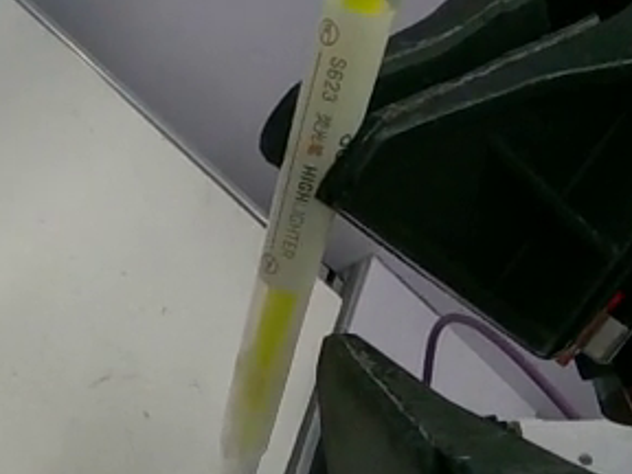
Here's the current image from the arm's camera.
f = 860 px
<question>Now determine: the spot at [25, 288] or the spot at [587, 297], which is farther from the camera?</question>
<answer>the spot at [25, 288]</answer>
<question>Measured from the camera, is the spot at [277, 1] farther than the spot at [413, 174]?</question>
<answer>yep</answer>
<question>In this picture, how far from the camera is the spot at [299, 36]?</question>
<answer>26.6 inches</answer>
<question>Measure the spot at [25, 288] to the spot at [464, 23], straight line.</question>
<answer>15.8 inches</answer>
<question>Verify: the spot at [628, 380] has smaller depth from the camera than the spot at [464, 23].</question>
<answer>nope</answer>
